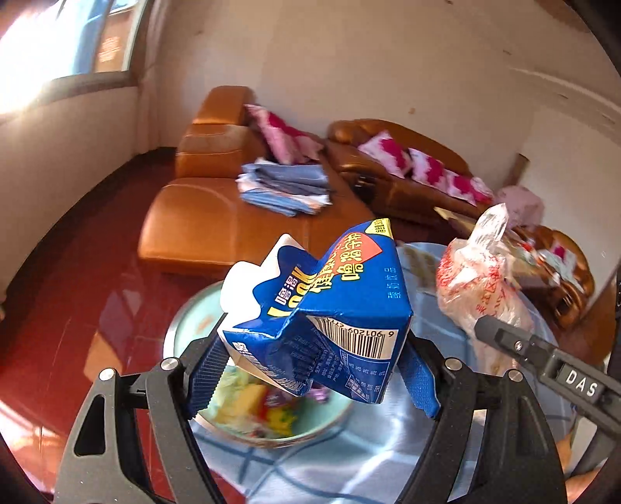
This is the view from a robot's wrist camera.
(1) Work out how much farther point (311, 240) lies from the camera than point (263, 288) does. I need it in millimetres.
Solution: 781 mm
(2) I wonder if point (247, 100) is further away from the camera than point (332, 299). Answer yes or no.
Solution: yes
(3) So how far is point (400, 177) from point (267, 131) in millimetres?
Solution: 1318 mm
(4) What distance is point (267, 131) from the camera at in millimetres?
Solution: 1267 mm
